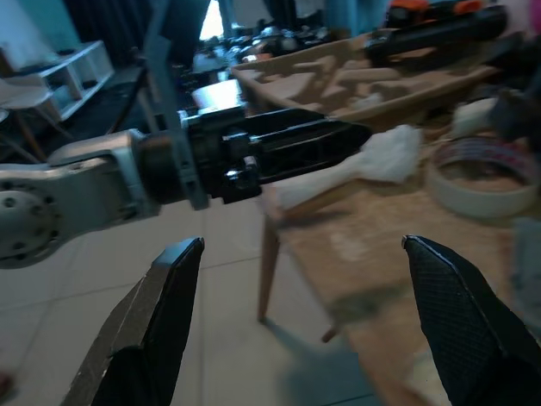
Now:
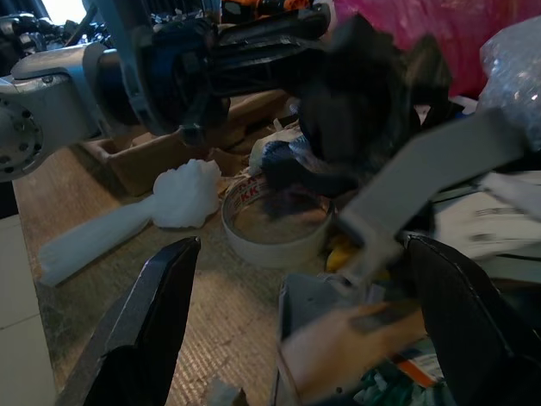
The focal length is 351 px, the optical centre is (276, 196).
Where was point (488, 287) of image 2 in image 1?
on the gripper
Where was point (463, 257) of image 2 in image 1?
on the gripper
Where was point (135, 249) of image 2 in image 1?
[344, 197]
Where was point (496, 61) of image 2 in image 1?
out of view
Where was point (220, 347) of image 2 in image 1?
hidden
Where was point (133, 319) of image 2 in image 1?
on the gripper
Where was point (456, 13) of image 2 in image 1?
out of view
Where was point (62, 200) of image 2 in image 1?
hidden
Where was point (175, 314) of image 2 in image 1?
on the gripper
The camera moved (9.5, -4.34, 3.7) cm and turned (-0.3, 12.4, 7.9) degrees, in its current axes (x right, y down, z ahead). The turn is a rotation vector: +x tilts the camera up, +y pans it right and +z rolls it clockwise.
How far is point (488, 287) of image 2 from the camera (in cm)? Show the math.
Match in image 1: it moves with the camera, so can't triangulate
Estimated depth: about 7.5 cm
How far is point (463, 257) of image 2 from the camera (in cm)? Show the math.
Match in image 1: it moves with the camera, so can't triangulate
Estimated depth: about 8.6 cm
